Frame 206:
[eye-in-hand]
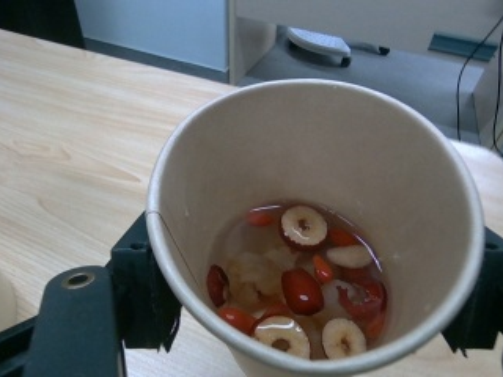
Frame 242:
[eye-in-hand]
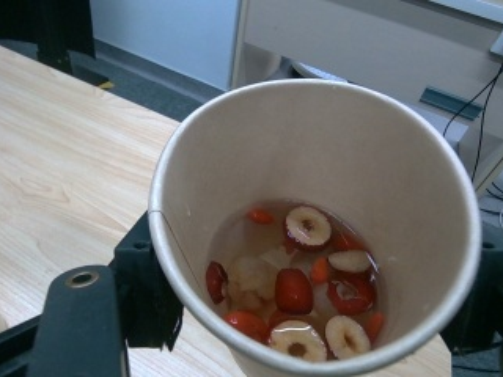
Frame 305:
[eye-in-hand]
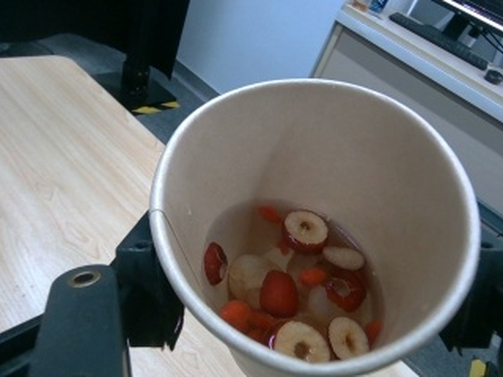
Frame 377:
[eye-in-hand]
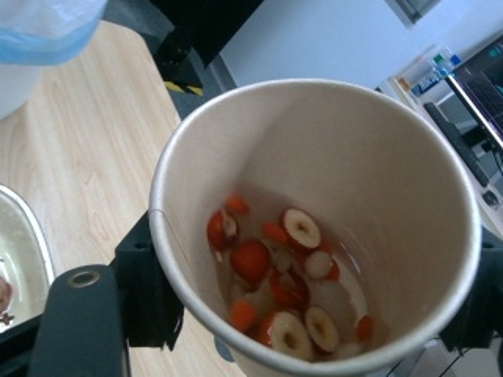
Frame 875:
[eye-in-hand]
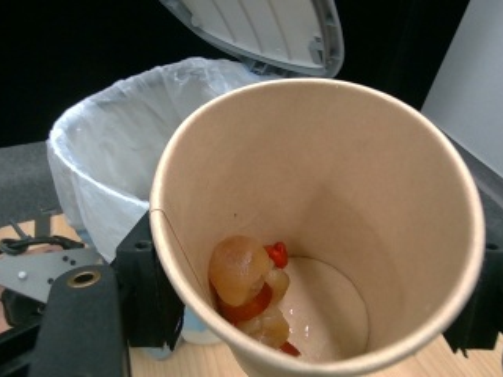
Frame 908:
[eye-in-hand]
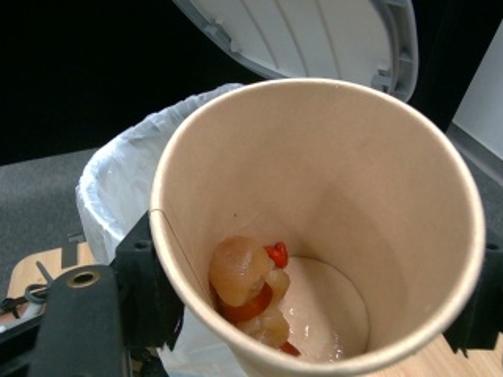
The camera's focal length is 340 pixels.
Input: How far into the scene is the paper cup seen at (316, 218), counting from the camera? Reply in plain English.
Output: The z-distance from the camera to the paper cup seen at (316, 218) is 15.3 cm.
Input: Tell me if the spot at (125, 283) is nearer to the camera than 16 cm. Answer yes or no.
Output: Yes
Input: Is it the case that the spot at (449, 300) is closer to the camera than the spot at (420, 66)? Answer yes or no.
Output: Yes
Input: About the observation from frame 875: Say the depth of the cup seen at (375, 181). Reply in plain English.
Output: The z-distance from the camera to the cup seen at (375, 181) is 10.9 cm.
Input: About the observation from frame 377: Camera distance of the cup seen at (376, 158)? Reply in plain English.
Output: The distance from the camera to the cup seen at (376, 158) comes out to 10.2 cm.
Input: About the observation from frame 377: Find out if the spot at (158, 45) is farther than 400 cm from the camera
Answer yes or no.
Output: No
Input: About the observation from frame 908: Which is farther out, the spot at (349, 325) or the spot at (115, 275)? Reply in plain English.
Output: For the spot at (349, 325) versus the spot at (115, 275), the deeper object is the spot at (349, 325).
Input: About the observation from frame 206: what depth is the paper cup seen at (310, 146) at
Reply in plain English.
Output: Along the camera's viewing axis, the paper cup seen at (310, 146) is 11.8 cm out.
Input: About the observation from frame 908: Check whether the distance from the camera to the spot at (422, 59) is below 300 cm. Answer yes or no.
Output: Yes
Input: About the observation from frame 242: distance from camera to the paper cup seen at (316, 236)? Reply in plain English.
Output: The picture puts the paper cup seen at (316, 236) at a depth of 12.1 cm.
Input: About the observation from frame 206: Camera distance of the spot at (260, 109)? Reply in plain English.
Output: The depth at the spot at (260, 109) is 10.1 cm.
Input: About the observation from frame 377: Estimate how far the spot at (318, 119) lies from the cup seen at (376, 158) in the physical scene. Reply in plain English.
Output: In the real scene, the cup seen at (376, 158) and the spot at (318, 119) are separated by 2.2 cm, point to point.
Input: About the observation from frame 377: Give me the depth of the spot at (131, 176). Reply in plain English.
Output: The depth at the spot at (131, 176) is 45.4 cm.
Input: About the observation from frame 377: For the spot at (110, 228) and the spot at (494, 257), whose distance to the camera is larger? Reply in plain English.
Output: When the spot at (110, 228) and the spot at (494, 257) are compared by camera distance, the farther is the spot at (110, 228).
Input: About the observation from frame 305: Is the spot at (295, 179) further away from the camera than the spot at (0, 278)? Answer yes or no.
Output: No
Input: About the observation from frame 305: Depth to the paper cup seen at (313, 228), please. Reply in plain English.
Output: The distance between the lens and the paper cup seen at (313, 228) is 12.9 cm.
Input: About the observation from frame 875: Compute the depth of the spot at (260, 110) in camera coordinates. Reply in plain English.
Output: The camera sees the spot at (260, 110) at a depth of 10.2 cm.
